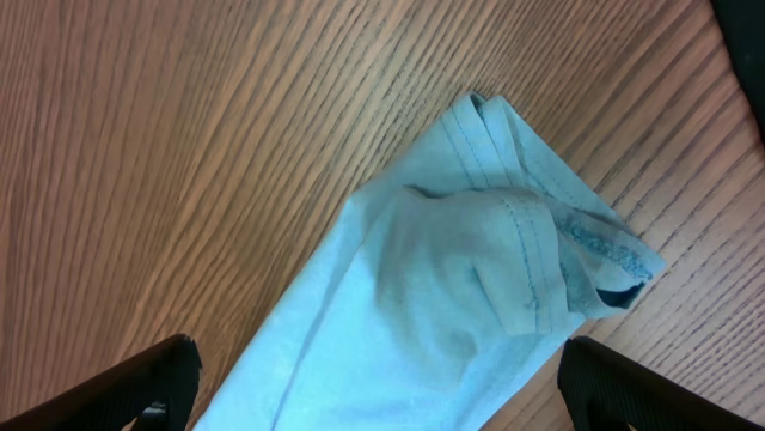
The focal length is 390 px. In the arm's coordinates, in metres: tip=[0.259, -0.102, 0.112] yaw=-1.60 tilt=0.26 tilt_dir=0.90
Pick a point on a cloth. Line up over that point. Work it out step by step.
Cloth: pixel (476, 253)
Spot straight below the gripper: (417, 246)
Offset right in the image ≈ 0.024 m
Offset up in the image ≈ 0.001 m
Image right, in the arm's axes = (cos(yaw), sin(yaw)) = (cos(-1.60), sin(-1.60)) = (-0.029, -1.000)
Image up, in the arm's axes = (-sin(yaw), cos(yaw)) = (1.000, -0.029)
Move = offset right × image right + offset up × image up = 0.024 × (-0.029, -1.000) + 0.001 × (1.000, -0.029) = (0.000, -0.024) m
Target = tip + move = (0.259, -0.102) + (0.000, -0.024) = (0.259, -0.126) m
Distance to move = √(0.000² + (-0.024)²) = 0.024 m
Already lined up (within 0.02 m)? 0.024 ≥ 0.02, so no
